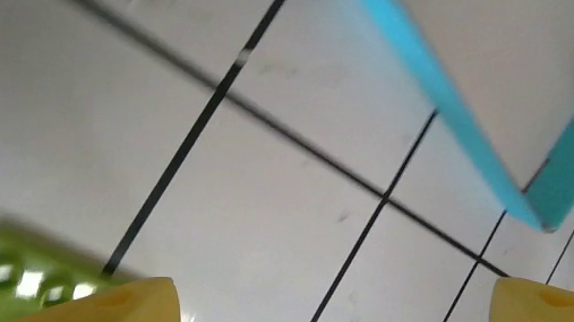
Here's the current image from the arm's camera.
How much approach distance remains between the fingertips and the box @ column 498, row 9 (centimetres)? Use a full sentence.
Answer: Counting only the direction the gripper points, the box @ column 498, row 9 is ahead of the jaw tips by 16.6cm.
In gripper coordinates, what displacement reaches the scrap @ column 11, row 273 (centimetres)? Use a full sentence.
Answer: Measured from the fingertips in the gripper's own frame, the scrap @ column 11, row 273 lies 9.7cm left, 2.5cm down and 3.2cm forward.
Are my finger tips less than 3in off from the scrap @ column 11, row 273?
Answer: no
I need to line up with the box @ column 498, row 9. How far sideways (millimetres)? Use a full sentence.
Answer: The left/right gap between the gripper fingers and the box @ column 498, row 9 measures 87mm right.
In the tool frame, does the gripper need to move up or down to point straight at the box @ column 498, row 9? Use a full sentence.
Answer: For pointing at the box @ column 498, row 9, the required vertical shift in gripper coordinates is up.
